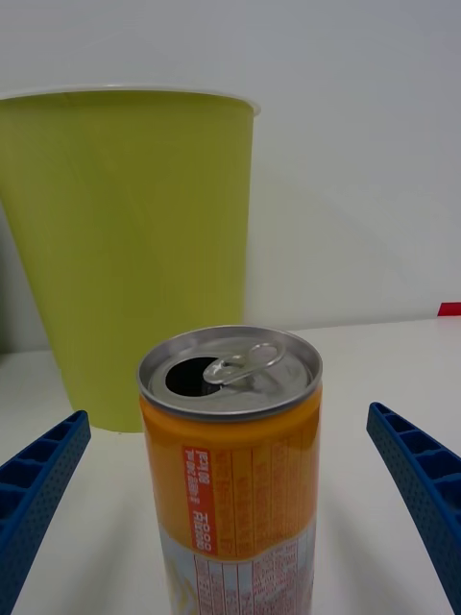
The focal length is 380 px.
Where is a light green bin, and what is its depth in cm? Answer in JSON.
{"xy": [134, 241], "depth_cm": 22.7}
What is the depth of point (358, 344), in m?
0.419
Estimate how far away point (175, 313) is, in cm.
25.5
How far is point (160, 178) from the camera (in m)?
0.216
